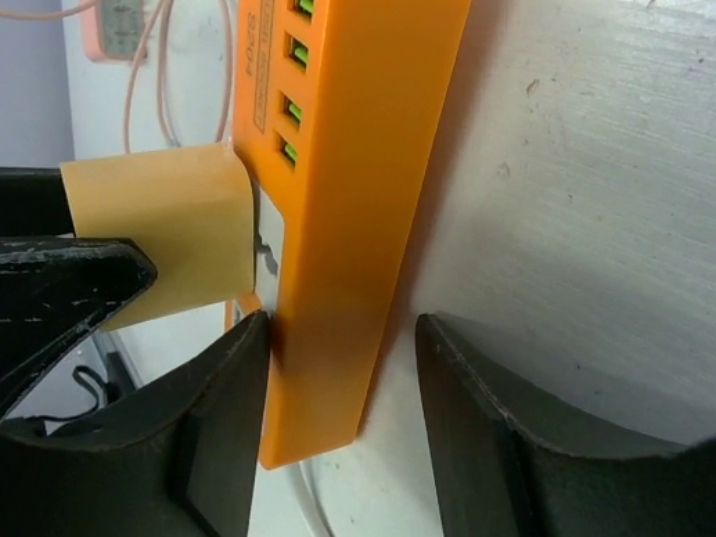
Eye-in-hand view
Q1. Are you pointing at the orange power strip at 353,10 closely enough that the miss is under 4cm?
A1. no

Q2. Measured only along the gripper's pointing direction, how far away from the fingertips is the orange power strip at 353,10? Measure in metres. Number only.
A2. 0.013

